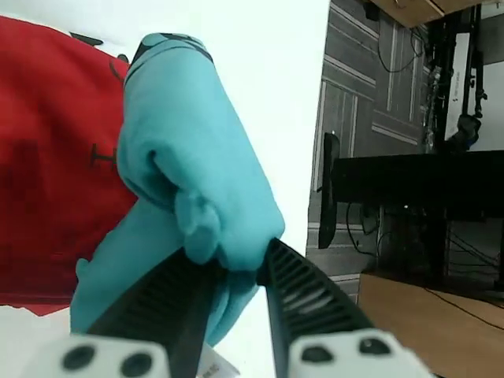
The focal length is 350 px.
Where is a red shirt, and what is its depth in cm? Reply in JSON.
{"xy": [55, 157], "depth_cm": 20.6}
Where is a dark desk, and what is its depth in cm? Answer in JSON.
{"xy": [417, 181], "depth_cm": 120.1}
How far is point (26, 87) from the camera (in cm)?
19.9
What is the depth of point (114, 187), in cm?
22.5
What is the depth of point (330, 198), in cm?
152.0
